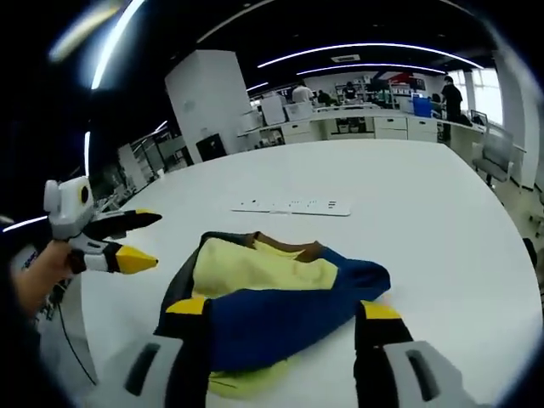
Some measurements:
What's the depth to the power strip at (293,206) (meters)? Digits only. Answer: 0.393
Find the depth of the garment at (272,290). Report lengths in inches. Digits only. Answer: 5.9
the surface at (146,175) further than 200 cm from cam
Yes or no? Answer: yes
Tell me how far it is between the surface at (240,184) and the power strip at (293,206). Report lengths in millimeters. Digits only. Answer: 274
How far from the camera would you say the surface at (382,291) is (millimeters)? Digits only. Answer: 161
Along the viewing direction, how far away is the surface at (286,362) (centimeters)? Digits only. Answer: 14.1
